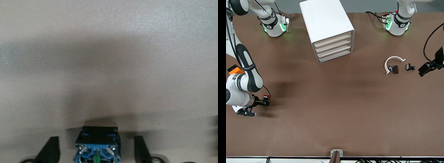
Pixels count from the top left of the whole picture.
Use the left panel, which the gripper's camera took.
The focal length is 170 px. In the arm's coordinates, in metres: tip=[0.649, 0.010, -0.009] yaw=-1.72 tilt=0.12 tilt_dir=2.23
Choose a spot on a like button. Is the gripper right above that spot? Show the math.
Like button: at (97, 157)
Going straight down, the gripper lands at: (96, 142)
Offset right in the picture ≈ 0.006 m
Offset up in the picture ≈ 0.009 m, ignoring height (the point only appears below the landing spot because of the viewpoint)
Picture right, in the arm's axes = (cos(yaw), sin(yaw)) = (cos(-1.72), sin(-1.72)) = (-0.149, -0.989)
Picture up, in the arm's axes = (-sin(yaw), cos(yaw)) = (0.989, -0.149)
Move = offset right × picture right + offset up × picture up = 0.006 × (-0.149, -0.989) + 0.009 × (0.989, -0.149) = (0.008, -0.007) m
Target = tip + move = (0.649, 0.010) + (0.008, -0.007) = (0.657, 0.003) m
Length of the move = √(0.008² + (-0.007)²) = 0.011 m
Lined up (within 0.02 m)? 0.011 < 0.02, so yes
